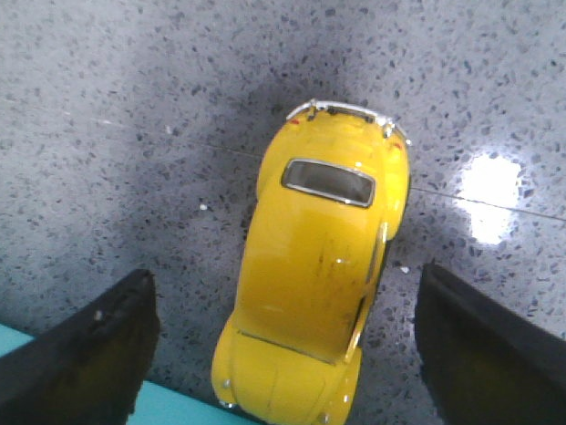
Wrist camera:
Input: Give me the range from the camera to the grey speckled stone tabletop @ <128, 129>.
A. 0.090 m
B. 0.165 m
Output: B
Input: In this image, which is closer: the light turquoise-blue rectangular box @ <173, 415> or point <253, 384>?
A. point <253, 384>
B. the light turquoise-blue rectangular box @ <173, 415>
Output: A
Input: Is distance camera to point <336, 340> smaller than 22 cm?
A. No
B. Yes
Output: B
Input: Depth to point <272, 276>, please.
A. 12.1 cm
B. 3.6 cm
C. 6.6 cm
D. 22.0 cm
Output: A
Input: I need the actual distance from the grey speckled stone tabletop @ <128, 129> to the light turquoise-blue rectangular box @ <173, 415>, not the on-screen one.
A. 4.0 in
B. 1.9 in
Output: A
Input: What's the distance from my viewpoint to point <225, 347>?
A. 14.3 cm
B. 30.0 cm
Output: A
